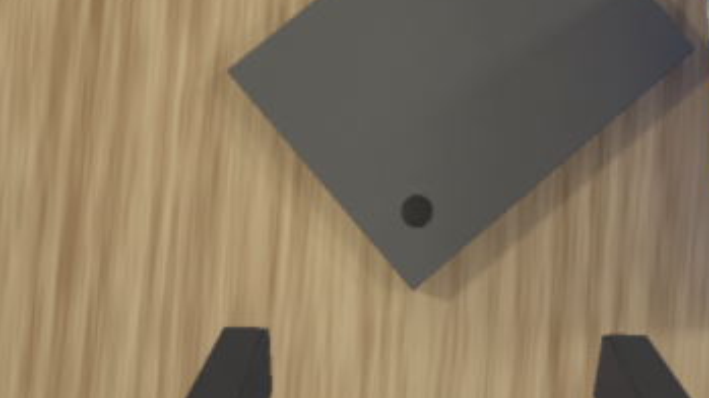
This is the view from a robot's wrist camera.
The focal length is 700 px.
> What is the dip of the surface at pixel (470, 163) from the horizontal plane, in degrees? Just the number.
0
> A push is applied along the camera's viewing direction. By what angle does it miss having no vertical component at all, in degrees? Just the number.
87
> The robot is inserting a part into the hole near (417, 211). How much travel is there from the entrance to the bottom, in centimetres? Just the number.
0.8
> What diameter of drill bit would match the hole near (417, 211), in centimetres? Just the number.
1.5
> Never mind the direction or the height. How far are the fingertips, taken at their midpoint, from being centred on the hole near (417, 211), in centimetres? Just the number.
4.0
